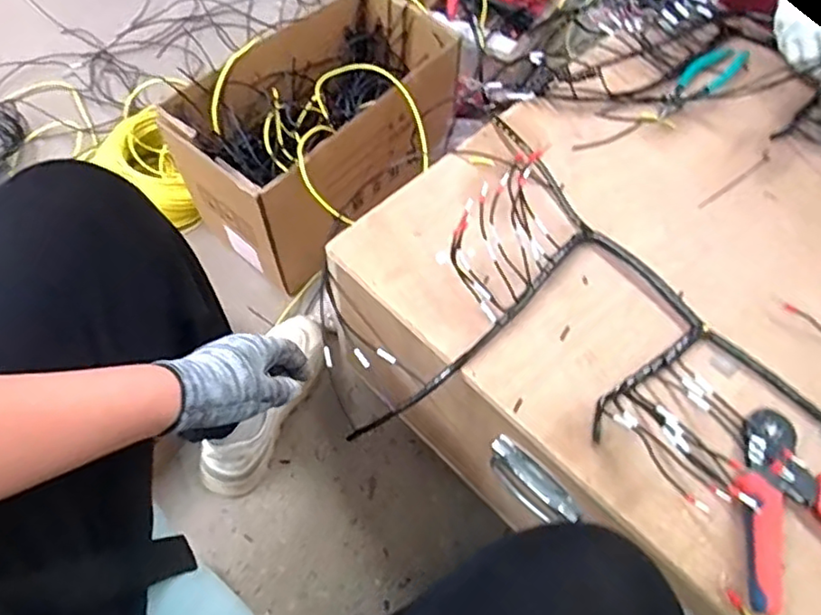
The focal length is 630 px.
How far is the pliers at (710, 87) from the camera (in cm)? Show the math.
Edges: (665, 97), (749, 55)
Physical size parallel to the image plane ≈ 11.6 cm
Size in the image = √((749 - 665)² + (97 - 55)²) = 94 px
Depth = focal length × physical size / size in the image = 630 × 11.6 / 94 = 77.7 cm
